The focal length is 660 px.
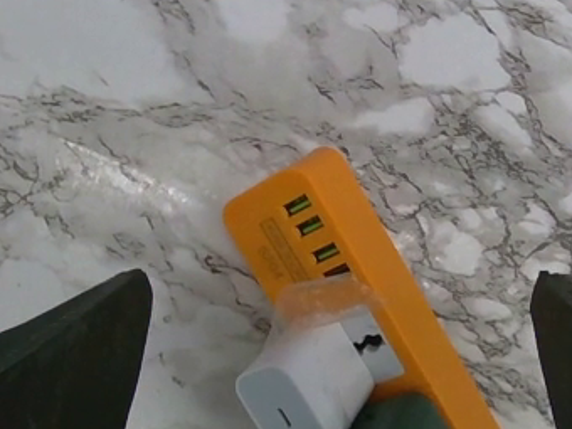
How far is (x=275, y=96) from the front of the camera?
308 millimetres

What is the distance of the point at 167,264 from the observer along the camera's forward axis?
0.986 feet

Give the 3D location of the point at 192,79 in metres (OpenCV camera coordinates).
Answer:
(-0.041, -0.061, 0.303)

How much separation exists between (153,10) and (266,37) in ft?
0.166

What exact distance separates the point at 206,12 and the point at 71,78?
65 mm

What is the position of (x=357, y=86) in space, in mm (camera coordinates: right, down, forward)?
(35, -61, 313)

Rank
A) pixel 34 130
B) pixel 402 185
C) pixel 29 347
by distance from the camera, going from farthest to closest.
pixel 402 185 → pixel 34 130 → pixel 29 347

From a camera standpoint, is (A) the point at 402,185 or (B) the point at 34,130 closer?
(B) the point at 34,130

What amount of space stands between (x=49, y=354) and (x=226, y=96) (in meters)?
0.210

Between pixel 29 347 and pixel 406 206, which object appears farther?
pixel 406 206

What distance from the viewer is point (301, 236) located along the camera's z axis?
0.262 meters

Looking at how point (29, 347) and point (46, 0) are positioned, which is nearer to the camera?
point (29, 347)

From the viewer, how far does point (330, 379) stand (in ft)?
0.815

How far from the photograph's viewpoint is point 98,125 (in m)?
0.298

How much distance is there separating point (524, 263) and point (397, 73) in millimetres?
115

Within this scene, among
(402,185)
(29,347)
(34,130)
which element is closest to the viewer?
(29,347)

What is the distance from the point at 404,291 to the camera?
268mm

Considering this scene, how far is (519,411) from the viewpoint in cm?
32.1

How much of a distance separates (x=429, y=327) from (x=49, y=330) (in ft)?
0.612

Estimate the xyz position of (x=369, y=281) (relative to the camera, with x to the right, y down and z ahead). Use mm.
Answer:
(33, 26, 256)

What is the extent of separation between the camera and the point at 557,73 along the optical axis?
32.7cm

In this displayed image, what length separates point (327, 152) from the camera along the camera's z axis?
0.268m

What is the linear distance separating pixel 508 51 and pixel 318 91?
0.334ft
